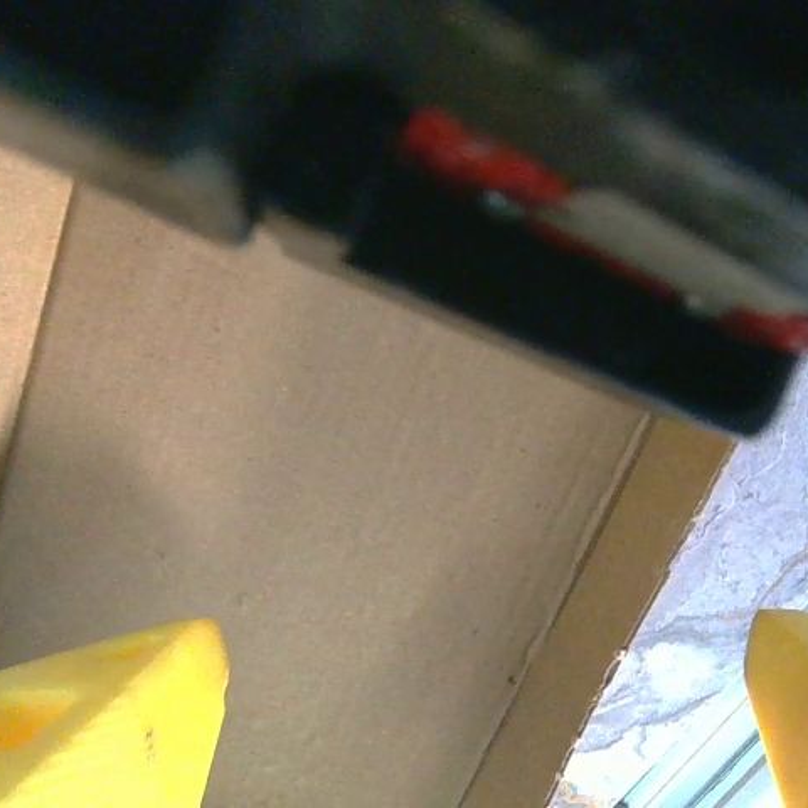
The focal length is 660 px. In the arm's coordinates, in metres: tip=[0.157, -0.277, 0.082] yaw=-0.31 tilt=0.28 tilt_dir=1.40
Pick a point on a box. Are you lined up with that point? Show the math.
Box: at (426, 529)
Spot straight below the gripper: (491, 504)
Error right in the image ≈ -0.016 m
Error up in the image ≈ -0.006 m
Image right, in the arm's axes = (cos(yaw), sin(yaw)) = (cos(-0.31), sin(-0.31)) = (0.952, -0.305)
Image up, in the arm's axes = (-sin(yaw), cos(yaw)) = (0.305, 0.952)
Move = error right · image right + error up · image up = -0.016 · (0.952, -0.305) + (-0.006) · (0.305, 0.952) = (-0.017, -0.001) m
Target = tip + move = (0.157, -0.277) + (-0.017, -0.001) = (0.140, -0.278) m
Distance to move = √((-0.017)² + (-0.001)²) = 0.017 m
Lined up (within 0.02 m)? 0.017 < 0.02, so yes
